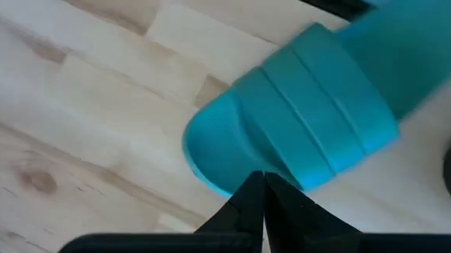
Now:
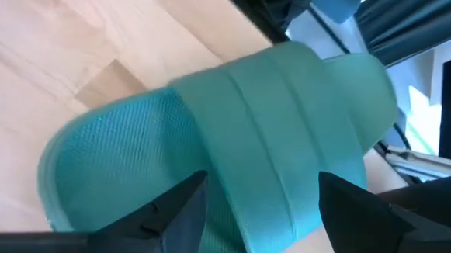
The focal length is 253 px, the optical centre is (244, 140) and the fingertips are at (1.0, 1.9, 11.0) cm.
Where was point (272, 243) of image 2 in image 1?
[314, 177]
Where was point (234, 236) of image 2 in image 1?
[287, 171]
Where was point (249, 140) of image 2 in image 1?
[282, 110]
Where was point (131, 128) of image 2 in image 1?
[222, 116]
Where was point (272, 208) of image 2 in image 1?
[306, 153]
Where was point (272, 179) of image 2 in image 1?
[302, 132]
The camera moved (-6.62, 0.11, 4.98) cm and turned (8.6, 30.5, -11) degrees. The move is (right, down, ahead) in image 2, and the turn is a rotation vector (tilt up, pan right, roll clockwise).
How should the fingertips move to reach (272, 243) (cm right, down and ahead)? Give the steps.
In image 1: (314, 177)
Lens distortion: small
Corrected for the turn = (314, 177) rotated by (-8.6, -30.5, 11) degrees = (164, 218)
Parallax in x = 164 - 272 = -108 px
Pixels from centre = 164 - 244 = -80 px
Depth = (focal length * move right - pixels from centre * move ahead) / parallax = (253 * (-6.62) - (-80) * 4.98) / (-108) = (-1674.86 - (-398.4)) / (-108) = -1276.46 / (-108) = 11.8 cm
Right of the camera = (x - centre x) * depth / focal length = (272 - 244) * 11.8 / 253 = 1.3 cm
Down from the camera = (y - centre y) * depth / focal length = (243 - 140) * 11.8 / 253 = 4.8 cm
From the fingertips = (right, down, depth) - fingertips = (1.3, 4.8, 11.8) - (1.0, 1.9, 11.0) = (0.3, 2.9, 0.8) cm
Between the fingers? no
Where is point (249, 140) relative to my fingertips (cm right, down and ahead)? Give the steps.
In image 1: (282, 110)
Lens distortion: small
Corrected for the turn = (282, 110) rotated by (-8.6, -30.5, 11) degrees = (144, 143)
Parallax in x = 144 - 249 = -105 px
Pixels from centre = 144 - 244 = -100 px
Depth = (focal length * move right - pixels from centre * move ahead) / parallax = (253 * (-6.62) - (-100) * 4.98) / (-105) = (-1674.86 - (-498)) / (-105) = -1176.86 / (-105) = 11.2 cm
Right of the camera = (x - centre x) * depth / focal length = (249 - 244) * 11.2 / 253 = 0.2 cm
Down from the camera = (y - centre y) * depth / focal length = (140 - 140) * 11.2 / 253 = 0.0 cm
From the fingertips = (right, down, depth) - fingertips = (0.2, 0.0, 11.2) - (1.0, 1.9, 11.0) = (-0.8, -1.9, 0.2) cm
Between the fingers? maybe
